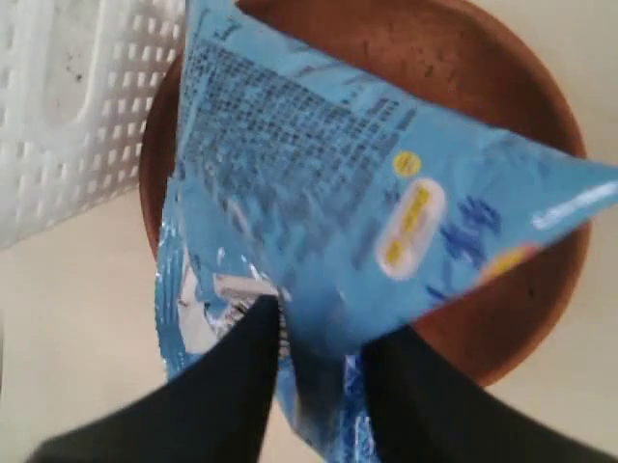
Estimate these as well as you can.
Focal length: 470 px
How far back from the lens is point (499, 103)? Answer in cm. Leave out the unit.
15.3

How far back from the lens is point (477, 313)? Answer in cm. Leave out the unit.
16.7

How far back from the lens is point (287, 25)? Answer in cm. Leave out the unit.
16.7

